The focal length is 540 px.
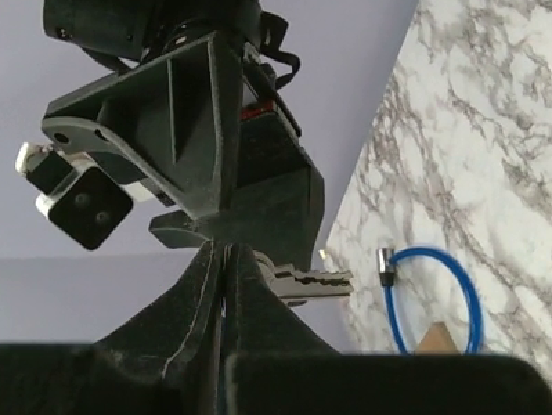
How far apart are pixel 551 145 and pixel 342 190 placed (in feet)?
1.799

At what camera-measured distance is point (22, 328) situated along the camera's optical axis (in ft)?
2.983

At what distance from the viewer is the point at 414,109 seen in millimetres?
811

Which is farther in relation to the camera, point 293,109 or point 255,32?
point 293,109

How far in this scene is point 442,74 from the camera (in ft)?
2.440

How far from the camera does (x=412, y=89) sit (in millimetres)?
815

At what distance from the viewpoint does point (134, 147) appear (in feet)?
0.723

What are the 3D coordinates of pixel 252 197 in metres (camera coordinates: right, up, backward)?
(-0.012, 0.005, -0.273)

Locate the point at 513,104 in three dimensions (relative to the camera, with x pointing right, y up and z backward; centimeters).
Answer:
(26.6, 11.6, -61.3)

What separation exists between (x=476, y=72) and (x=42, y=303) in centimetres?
79.8

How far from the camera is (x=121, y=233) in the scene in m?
1.040

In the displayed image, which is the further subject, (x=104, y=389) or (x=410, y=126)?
(x=410, y=126)

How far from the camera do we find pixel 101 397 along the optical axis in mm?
40

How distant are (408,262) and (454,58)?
0.994 feet

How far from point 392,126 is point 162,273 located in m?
0.520

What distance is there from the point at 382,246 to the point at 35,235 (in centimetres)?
62.3

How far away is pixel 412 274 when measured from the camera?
0.819 metres

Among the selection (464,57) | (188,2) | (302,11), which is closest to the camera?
(188,2)

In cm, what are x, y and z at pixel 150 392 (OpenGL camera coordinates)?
(-1.0, -1.4, -4.2)

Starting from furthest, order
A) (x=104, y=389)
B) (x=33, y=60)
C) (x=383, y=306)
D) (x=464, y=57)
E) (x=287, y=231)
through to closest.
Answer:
(x=383, y=306)
(x=33, y=60)
(x=464, y=57)
(x=287, y=231)
(x=104, y=389)

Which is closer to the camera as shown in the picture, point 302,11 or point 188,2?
point 188,2

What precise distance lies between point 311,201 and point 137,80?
97 millimetres

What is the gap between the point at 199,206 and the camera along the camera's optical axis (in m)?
0.185
